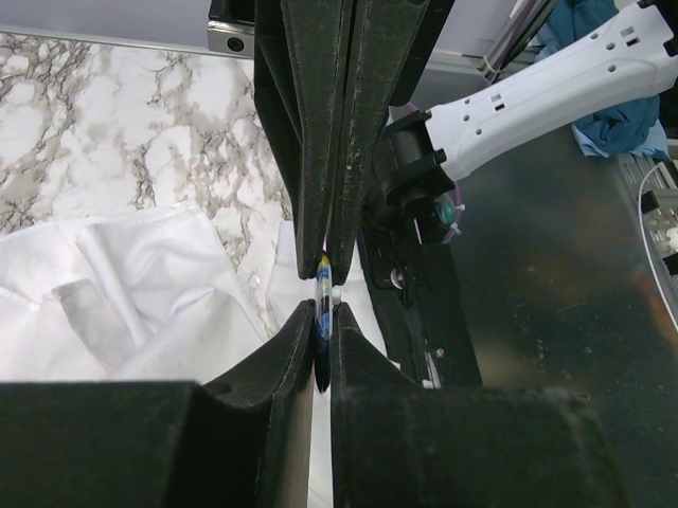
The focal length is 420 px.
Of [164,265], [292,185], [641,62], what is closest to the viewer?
[292,185]

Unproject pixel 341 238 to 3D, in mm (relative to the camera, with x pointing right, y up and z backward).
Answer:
(0, 6, -118)

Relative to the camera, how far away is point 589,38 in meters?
0.332

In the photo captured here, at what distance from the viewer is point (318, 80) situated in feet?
0.344

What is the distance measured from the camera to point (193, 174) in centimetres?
48.1

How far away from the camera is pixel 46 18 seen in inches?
19.59

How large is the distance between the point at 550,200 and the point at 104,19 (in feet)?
2.160

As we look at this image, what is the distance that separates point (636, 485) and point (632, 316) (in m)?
0.219

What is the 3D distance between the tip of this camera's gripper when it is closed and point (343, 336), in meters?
0.042

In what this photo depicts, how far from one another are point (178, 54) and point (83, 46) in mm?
110

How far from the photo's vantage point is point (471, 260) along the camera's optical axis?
541mm

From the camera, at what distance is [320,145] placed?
0.110 metres

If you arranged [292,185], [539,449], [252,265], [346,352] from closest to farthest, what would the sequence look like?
[539,449] → [346,352] → [292,185] → [252,265]

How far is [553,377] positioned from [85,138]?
2.033 ft

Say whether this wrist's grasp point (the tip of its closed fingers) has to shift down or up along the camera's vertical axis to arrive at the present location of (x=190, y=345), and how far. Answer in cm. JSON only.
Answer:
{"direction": "down", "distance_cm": 5.1}

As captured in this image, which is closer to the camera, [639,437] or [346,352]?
[346,352]

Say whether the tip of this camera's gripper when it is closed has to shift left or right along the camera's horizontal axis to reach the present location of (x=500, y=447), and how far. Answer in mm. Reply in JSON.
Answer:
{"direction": "right", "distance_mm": 18}

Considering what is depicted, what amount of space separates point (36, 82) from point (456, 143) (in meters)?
0.474

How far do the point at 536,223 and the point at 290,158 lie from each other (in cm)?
54.4

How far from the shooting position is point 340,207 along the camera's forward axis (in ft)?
0.381

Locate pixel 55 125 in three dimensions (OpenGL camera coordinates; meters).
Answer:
(-0.319, 0.149, -0.457)

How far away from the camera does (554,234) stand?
60.0 centimetres

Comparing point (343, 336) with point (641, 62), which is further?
point (641, 62)

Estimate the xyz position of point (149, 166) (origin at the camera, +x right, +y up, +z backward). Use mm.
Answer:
(-219, 105, -469)

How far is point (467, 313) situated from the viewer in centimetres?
51.0

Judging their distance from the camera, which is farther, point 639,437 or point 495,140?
point 639,437

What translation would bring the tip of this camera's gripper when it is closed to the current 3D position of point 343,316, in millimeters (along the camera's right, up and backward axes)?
(7, 1, 23)
